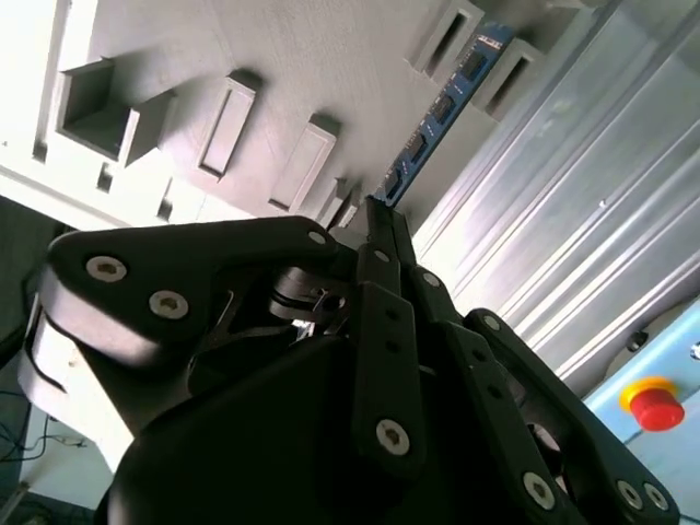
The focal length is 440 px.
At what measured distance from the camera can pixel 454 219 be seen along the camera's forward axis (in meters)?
0.273

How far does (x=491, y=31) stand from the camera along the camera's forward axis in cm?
15.7

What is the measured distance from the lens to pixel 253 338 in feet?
0.353

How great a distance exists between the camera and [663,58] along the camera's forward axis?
0.723ft

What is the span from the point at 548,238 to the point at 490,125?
89 millimetres

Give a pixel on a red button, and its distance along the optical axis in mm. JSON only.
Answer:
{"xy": [657, 404], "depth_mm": 280}

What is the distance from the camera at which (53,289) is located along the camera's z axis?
7.0 centimetres

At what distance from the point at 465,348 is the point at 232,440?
0.182 feet

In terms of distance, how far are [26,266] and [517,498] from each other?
1610 millimetres

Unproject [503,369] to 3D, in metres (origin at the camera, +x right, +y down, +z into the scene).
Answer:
(0.041, 0.029, 0.113)

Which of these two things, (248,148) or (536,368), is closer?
(536,368)

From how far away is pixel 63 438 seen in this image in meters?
1.635

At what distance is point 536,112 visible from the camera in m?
0.236

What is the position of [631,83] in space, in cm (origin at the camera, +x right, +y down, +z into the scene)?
(15.0, -9.3, 22.7)

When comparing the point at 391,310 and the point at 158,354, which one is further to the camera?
the point at 391,310

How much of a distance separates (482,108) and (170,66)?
162mm

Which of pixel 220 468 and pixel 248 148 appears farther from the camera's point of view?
pixel 248 148

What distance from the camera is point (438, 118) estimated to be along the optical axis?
0.162m
